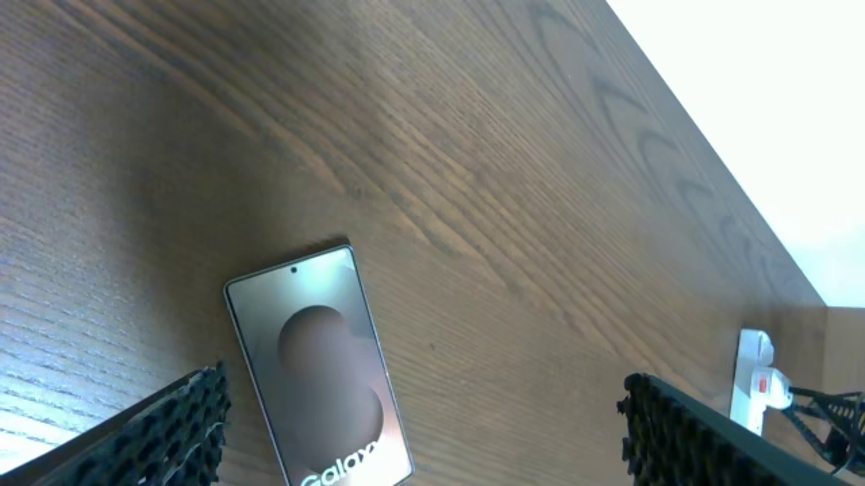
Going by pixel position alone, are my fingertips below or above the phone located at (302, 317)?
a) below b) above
a

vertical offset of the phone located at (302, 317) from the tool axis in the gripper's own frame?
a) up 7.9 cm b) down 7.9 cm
b

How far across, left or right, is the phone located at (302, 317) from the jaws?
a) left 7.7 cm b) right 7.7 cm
a

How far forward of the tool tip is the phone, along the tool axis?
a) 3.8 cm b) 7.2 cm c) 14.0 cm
c

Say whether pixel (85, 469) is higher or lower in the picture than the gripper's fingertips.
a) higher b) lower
b

